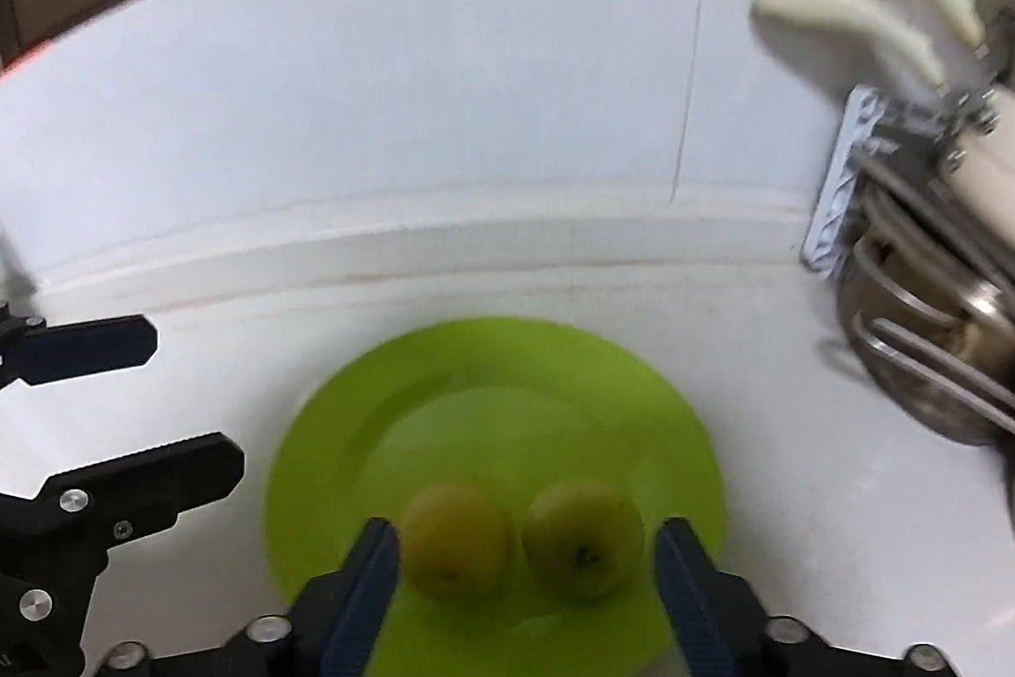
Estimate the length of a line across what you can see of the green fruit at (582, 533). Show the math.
Real size ≈ 4.8 cm
Edges: (582, 479), (582, 599)
Apparent size = 599 − 479 = 120 px
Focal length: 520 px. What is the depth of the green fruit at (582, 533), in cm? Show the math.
Depth = focal length × real size / apparent size = 520 × 4.8 / 120 = 20.8 cm
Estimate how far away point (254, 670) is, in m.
0.061
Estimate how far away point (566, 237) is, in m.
0.369
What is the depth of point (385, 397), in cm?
28.1
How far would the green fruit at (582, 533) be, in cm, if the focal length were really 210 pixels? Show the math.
Depth = focal length × real size / apparent size = 210 × 4.8 / 120 = 8.4 cm
